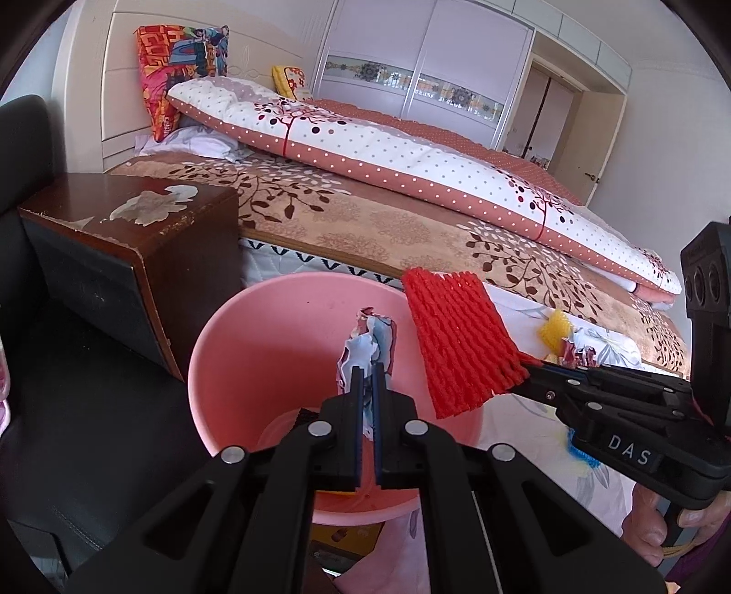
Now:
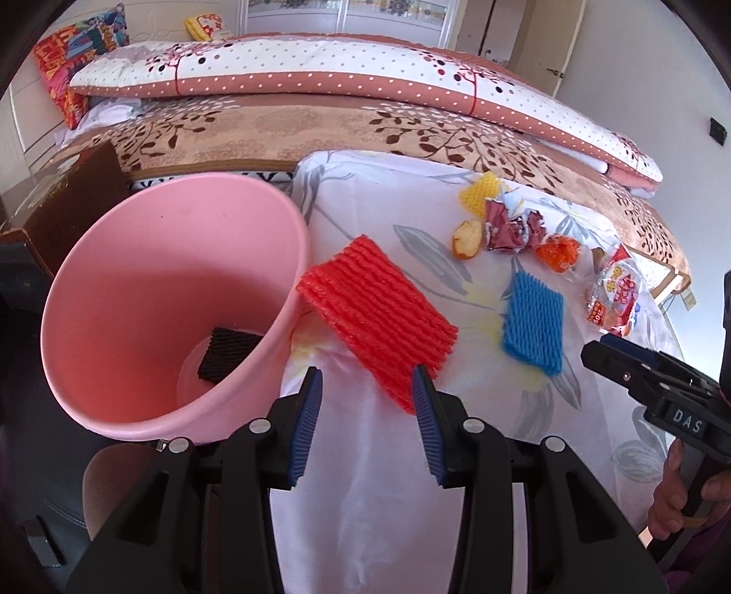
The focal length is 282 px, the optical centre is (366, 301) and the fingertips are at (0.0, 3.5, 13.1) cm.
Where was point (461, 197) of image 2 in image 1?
[540, 331]
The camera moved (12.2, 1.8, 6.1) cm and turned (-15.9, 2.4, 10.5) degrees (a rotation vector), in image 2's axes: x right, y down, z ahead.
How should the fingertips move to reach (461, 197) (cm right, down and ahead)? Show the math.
Same point in image 1: (540, 331)
Lens distortion: too large to triangulate
Depth by eye: about 28.6 cm
Right of the camera: about 10.6 cm
Down from the camera: about -11.6 cm
From the fingertips = (right, down, depth) - fingertips = (10.6, -11.6, 28.6) - (0.0, 3.5, 13.1) = (10.6, -15.1, 15.5) cm
Is that point where the fingertips would close? no
